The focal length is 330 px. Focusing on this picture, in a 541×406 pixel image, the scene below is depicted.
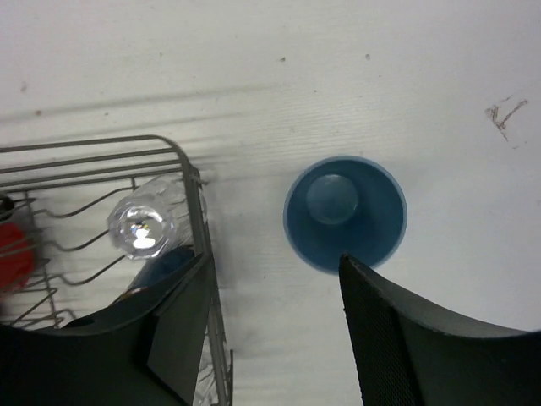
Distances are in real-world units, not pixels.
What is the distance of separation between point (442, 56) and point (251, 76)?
0.17 m

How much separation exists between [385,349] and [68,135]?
1.142 feet

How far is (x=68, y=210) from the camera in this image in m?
0.33

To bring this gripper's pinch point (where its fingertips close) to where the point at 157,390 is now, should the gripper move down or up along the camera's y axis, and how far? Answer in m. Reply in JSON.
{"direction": "down", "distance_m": 0.026}

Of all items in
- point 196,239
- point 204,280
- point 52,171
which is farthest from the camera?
point 52,171

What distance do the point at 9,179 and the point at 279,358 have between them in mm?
328

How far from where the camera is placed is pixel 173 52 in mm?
301

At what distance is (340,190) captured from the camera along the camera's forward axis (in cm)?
30.5

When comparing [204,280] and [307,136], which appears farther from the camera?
[307,136]

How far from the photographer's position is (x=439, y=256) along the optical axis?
1.024ft

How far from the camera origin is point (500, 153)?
29.4 centimetres

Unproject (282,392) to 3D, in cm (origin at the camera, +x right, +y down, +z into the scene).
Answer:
(0.6, 19.4, 34.8)

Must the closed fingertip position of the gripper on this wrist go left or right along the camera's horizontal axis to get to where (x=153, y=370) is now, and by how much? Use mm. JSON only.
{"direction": "left", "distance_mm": 27}

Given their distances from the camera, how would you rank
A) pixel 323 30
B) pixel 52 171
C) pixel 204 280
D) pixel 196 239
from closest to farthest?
pixel 204 280, pixel 196 239, pixel 323 30, pixel 52 171

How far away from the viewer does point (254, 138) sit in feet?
1.01

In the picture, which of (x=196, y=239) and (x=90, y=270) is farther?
(x=90, y=270)

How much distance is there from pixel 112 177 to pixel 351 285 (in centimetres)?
28.2

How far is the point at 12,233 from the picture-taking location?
0.30 metres

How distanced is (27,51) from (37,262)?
0.20 m

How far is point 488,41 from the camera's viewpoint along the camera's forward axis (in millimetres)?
281

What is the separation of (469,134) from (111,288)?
377 mm

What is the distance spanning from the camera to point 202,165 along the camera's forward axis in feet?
1.03

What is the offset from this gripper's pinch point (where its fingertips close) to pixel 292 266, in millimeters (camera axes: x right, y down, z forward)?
(16, 39, 174)

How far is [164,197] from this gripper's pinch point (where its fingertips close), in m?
0.12

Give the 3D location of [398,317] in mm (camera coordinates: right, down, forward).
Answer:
(27, 24, 73)

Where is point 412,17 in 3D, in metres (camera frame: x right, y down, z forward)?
(0.117, -0.164, 0.282)
